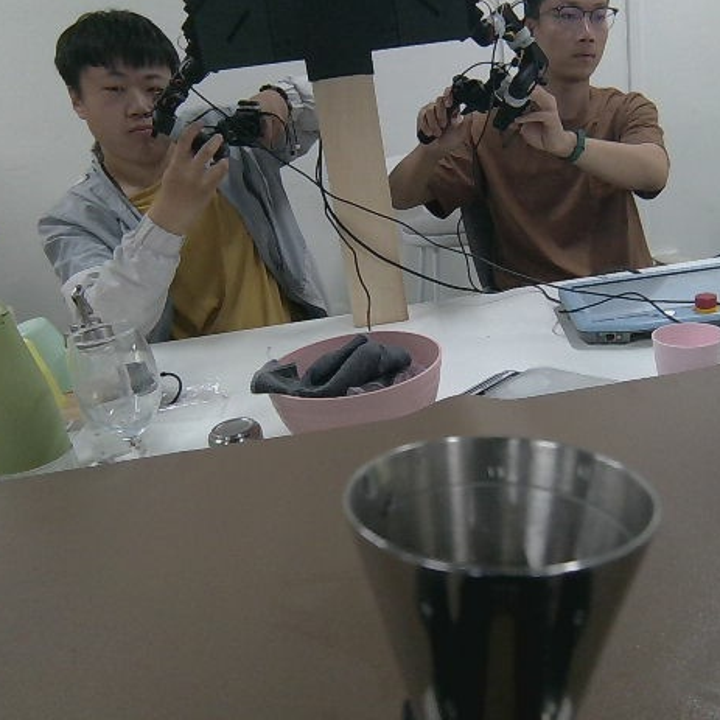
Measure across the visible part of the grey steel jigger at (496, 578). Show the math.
Real span ≈ 7.1 cm
Edges: (369, 578), (630, 578)
Span in the image = 630 − 369 = 261 px
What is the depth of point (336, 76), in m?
1.090
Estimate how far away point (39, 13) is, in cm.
216.5
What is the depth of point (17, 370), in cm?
63.9
